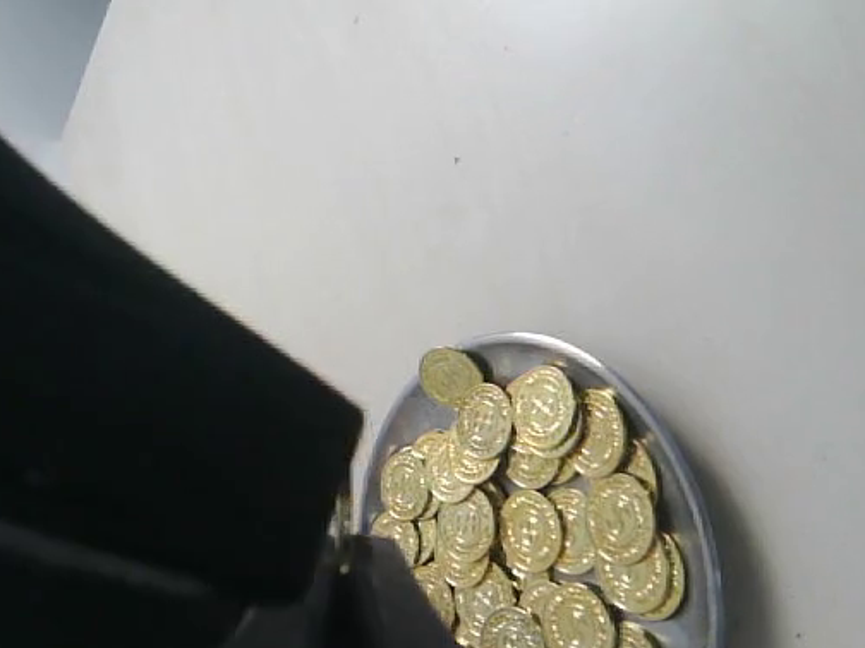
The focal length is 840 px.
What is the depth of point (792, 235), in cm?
28.3
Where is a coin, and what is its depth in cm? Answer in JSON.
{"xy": [622, 506], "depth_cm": 32.3}
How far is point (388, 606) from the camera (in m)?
0.09
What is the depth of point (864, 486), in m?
0.26
